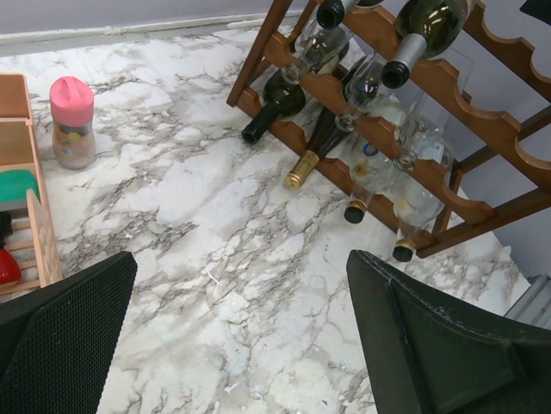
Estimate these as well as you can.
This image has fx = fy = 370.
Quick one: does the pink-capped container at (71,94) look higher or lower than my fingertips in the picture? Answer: Higher
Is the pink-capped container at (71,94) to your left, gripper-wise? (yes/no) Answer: Yes
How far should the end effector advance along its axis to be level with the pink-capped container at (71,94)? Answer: 25.4 cm
